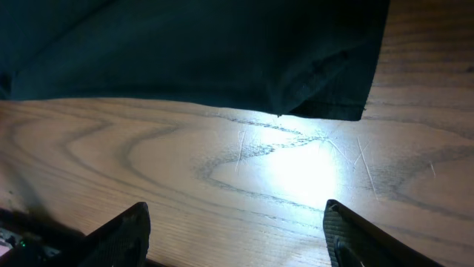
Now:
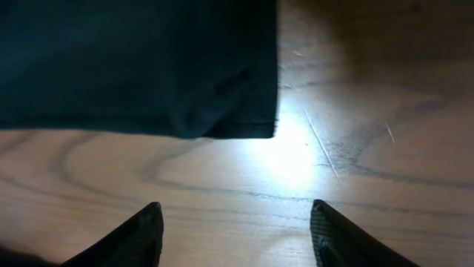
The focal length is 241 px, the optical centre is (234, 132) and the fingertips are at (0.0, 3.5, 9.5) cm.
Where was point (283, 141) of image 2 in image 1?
[332, 163]
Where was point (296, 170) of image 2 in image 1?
[339, 188]
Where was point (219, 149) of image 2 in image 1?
[273, 161]
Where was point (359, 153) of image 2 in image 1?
[401, 182]
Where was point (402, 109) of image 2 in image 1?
[446, 150]
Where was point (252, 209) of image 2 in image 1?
[291, 217]
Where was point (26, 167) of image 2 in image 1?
[94, 152]
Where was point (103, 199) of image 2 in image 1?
[154, 189]
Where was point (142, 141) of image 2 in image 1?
[206, 144]
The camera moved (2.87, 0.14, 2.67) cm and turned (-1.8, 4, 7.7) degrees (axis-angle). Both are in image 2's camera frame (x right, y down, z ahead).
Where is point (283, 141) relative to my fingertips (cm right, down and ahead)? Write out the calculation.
Same point in image 1: (332, 163)
Lens distortion: small
Without the rotation = (332, 163) rotated by (1.8, -4, -7.7) degrees = (315, 143)
Disparity in x = 315 - 283 = 32 px
Pixels from centre = 315 - 234 = 81 px
Depth = (focal length · move right - pixels from centre · move ahead) / disparity = (241 · 2.87 - 81 · 2.67) / 32 = (691.67 - 216.27) / 32 = 475.4 / 32 = 14.9 cm
Right of the camera = (x - centre x) · depth / focal length = (283 - 234) · 14.9 / 241 = 3.0 cm
Down from the camera = (y - centre y) · depth / focal length = (141 - 132) · 14.9 / 241 = 0.6 cm
From the fingertips = (right, down, depth) - fingertips = (3.0, 0.6, 14.9) - (0.0, 3.5, 9.5) = (3.0, -2.9, 5.4) cm
Between the fingers? no
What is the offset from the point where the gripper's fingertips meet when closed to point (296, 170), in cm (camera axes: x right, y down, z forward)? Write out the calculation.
Same point in image 1: (339, 188)
Lens distortion: small
Without the rotation = (339, 188) rotated by (1.8, -4, -7.7) degrees = (325, 166)
Disparity in x = 325 - 296 = 29 px
Pixels from centre = 325 - 234 = 91 px
Depth = (focal length · move right - pixels from centre · move ahead) / disparity = (241 · 2.87 - 91 · 2.67) / 29 = (691.67 - 242.97) / 29 = 448.7 / 29 = 15.5 cm
Right of the camera = (x - centre x) · depth / focal length = (296 - 234) · 15.5 / 241 = 4.0 cm
Down from the camera = (y - centre y) · depth / focal length = (170 - 132) · 15.5 / 241 = 2.4 cm
From the fingertips = (right, down, depth) - fingertips = (4.0, 2.4, 15.5) - (0.0, 3.5, 9.5) = (4.0, -1.1, 6.0) cm
Between the fingers? no
